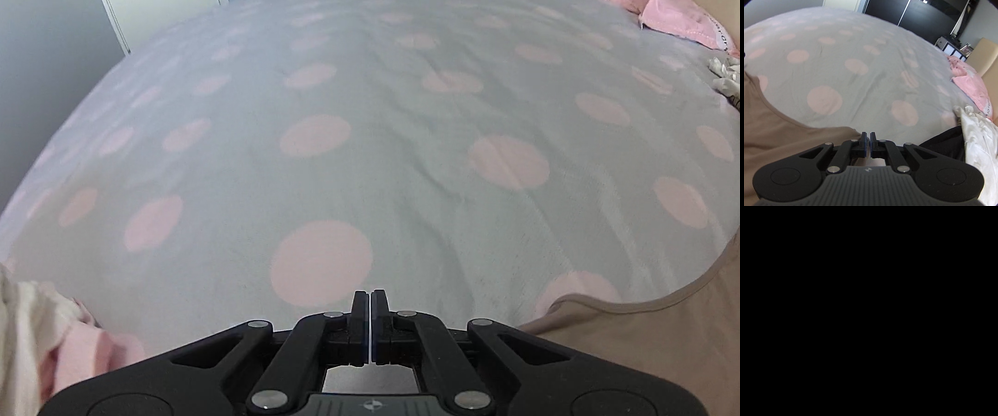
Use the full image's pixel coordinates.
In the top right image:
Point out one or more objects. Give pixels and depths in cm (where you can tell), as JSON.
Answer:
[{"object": "taupe garment", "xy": [772, 134], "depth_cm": 13.6}, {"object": "white garment", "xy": [978, 142]}]

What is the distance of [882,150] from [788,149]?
0.425 ft

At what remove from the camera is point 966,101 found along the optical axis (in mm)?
449

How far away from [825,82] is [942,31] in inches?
89.19

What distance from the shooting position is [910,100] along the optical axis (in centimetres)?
29.7

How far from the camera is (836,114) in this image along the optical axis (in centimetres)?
20.8

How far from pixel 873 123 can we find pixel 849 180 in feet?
0.567

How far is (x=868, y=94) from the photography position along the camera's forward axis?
26.2 centimetres

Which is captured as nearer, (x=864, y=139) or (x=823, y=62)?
(x=864, y=139)

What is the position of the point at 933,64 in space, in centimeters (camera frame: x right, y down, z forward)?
(37.1, -24.5, 58.0)

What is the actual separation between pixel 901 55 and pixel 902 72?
156 millimetres

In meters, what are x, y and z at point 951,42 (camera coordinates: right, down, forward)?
(1.259, -0.985, 1.296)

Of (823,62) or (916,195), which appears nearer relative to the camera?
(916,195)

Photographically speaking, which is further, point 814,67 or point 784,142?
point 814,67

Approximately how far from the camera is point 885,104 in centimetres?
25.9

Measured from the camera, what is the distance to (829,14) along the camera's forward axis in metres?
0.697

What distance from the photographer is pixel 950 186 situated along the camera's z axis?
3.6cm

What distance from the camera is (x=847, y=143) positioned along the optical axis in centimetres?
9.3
